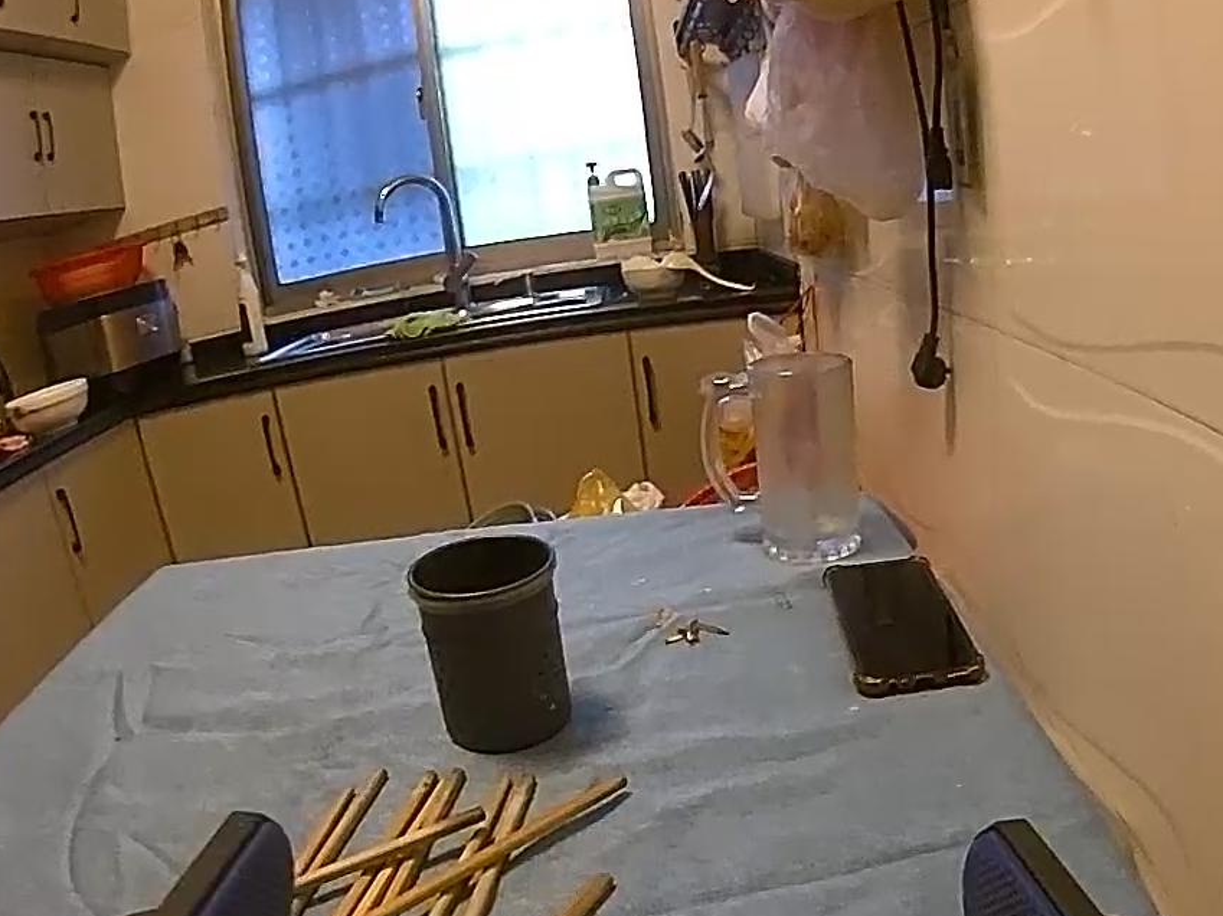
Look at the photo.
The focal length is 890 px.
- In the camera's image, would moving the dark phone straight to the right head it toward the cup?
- no
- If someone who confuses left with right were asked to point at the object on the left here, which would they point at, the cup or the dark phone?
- the dark phone
